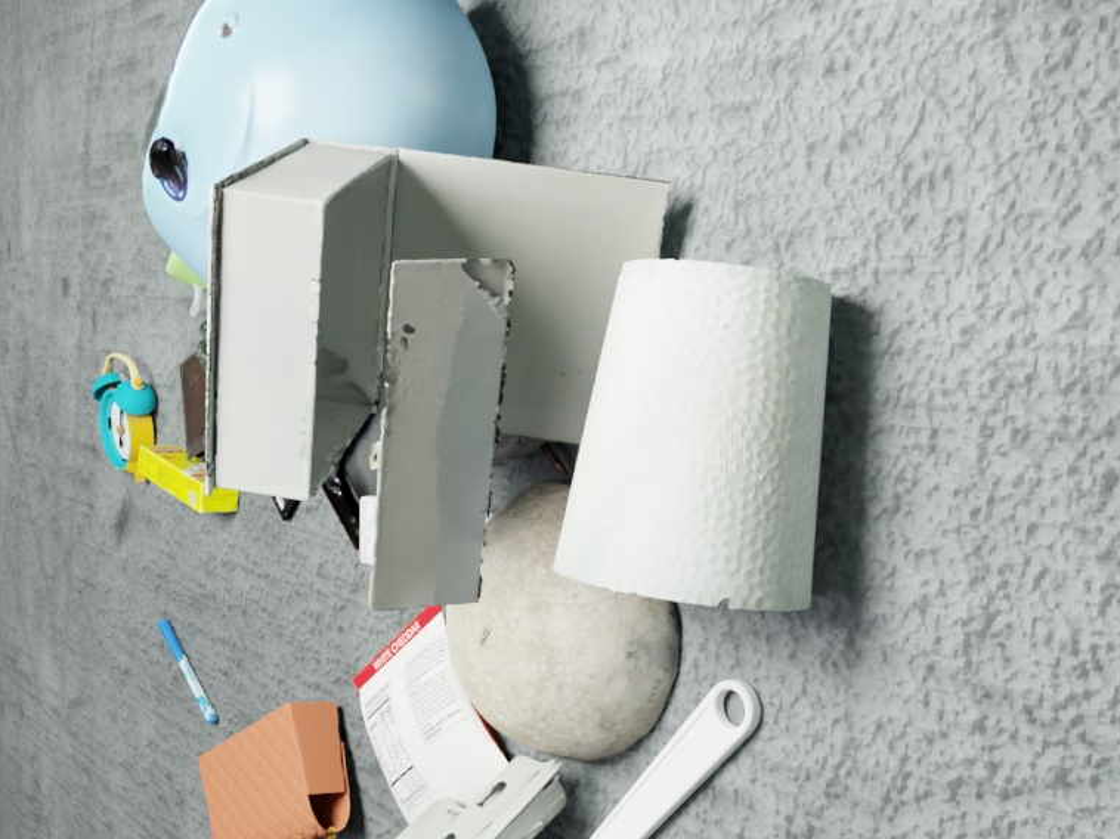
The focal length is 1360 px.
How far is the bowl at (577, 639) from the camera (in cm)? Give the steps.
Edges: (486, 524), (660, 717)
Real span ≈ 16.2 cm
Span in the image = √((660 - 486)² + (717 - 524)²) = 260 px
Distance from the camera = focal length · real span / span in the image = 1360 · 16.2 / 260 = 84.7 cm
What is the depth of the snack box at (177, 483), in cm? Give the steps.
Edges: (136, 452), (238, 507)
Real span ≈ 11.2 cm
Span in the image = √((238 - 136)² + (507 - 452)²) = 116 px
Distance from the camera = focal length · real span / span in the image = 1360 · 11.2 / 116 = 131.3 cm
